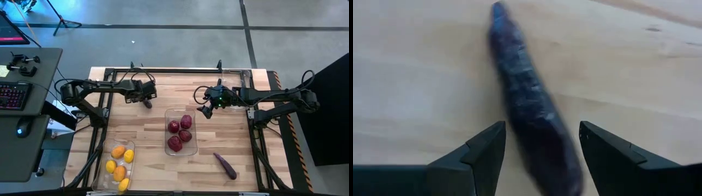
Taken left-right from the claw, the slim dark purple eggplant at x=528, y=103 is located 0.010 metres left.
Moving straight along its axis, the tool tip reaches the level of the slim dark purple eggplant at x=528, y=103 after 0.020 metres.
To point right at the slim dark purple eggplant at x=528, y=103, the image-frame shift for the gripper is up.
